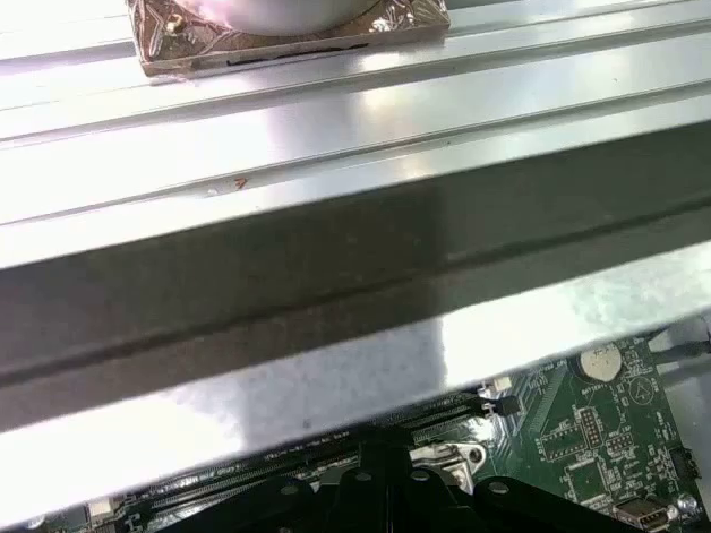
range to point x=487, y=460:
18.8 cm
distance camera to point x=657, y=402:
20.4 cm
measured depth of point x=661, y=102:
26.2 cm
